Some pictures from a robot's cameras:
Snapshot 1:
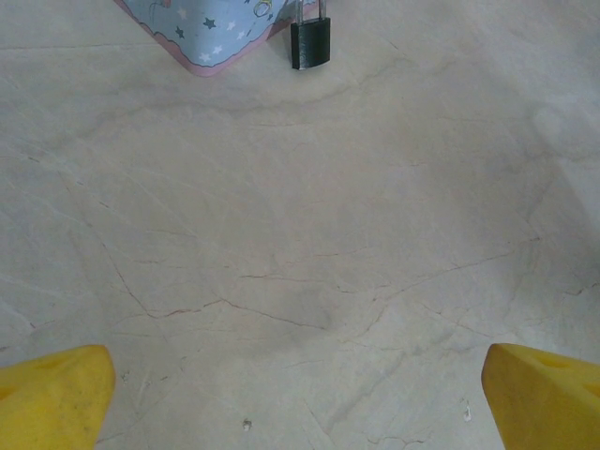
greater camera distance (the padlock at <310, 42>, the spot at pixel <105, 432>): the padlock at <310, 42>
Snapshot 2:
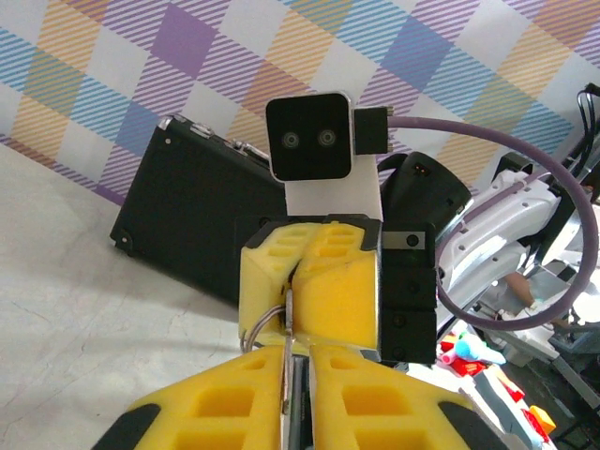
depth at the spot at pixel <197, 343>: 0.468 m
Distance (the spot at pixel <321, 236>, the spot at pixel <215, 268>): 0.418 m
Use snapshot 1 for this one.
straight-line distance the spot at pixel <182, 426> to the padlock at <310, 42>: 0.238 m
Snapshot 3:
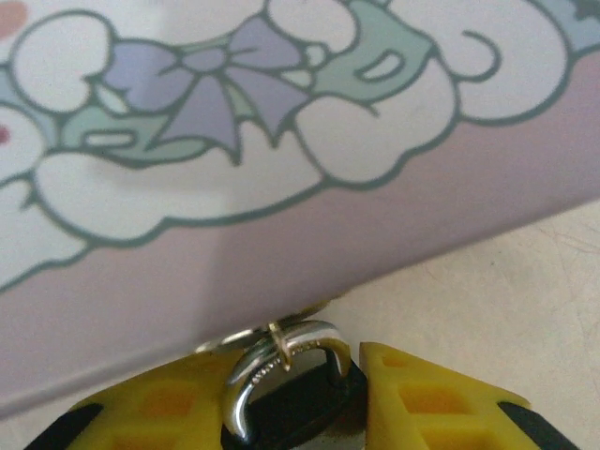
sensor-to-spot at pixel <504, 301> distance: 0.109 m
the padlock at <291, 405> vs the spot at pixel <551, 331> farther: the spot at pixel <551, 331>
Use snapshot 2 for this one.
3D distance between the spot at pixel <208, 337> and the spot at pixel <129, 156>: 0.399 m
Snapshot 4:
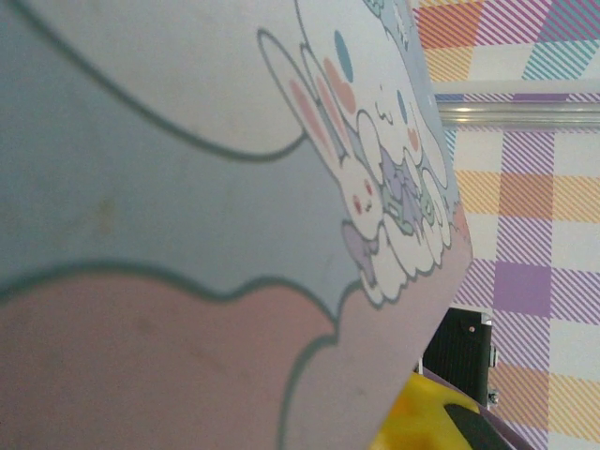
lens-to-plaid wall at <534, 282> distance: 0.648 m
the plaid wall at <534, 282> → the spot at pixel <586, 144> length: 0.287 m
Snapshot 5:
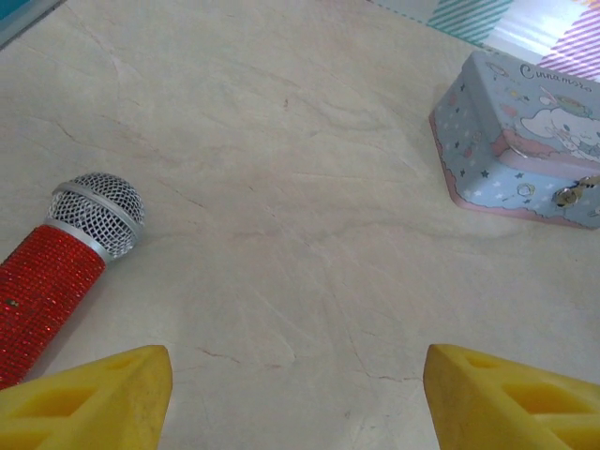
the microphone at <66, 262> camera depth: 0.182 m
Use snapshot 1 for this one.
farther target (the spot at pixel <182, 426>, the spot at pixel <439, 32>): the spot at pixel <439, 32>
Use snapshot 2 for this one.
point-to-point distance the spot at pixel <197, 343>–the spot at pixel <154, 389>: 0.093 m
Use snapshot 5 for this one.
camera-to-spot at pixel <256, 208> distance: 0.273 m
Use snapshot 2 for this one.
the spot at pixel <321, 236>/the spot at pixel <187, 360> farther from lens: the spot at pixel <187, 360>
